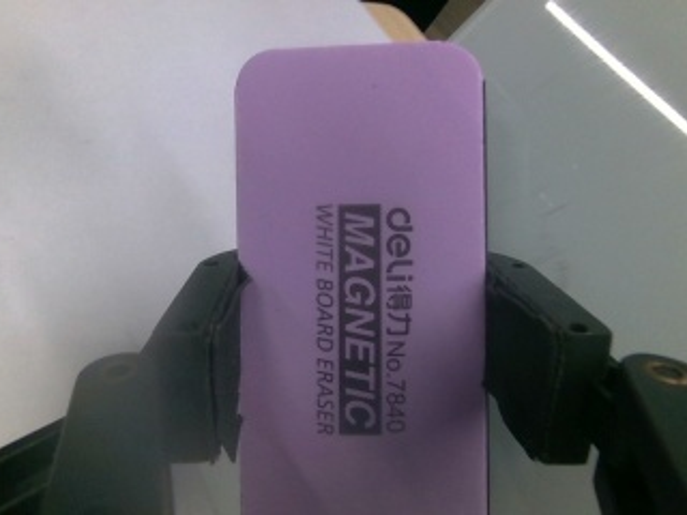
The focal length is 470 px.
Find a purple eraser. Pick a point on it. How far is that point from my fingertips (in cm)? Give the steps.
Where the fingertips would meet: at (353, 293), depth: about 11.2 cm
Purple eraser: at (363, 445), depth: about 7.9 cm
Forward = object depth - fingertip depth = 7.9 - 11.2 = -3.3 cm
Right of the fingertips: about -0.1 cm
Down from the fingertips: about 2.3 cm
Total distance = sqrt(forward^2 + right^2 + down^2) = sqrt((-3.3)^2 + (-0.1)^2 + 2.3^2) = 4.0 cm
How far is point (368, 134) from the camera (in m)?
0.083
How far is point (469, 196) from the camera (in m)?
0.080
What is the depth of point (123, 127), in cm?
25.1
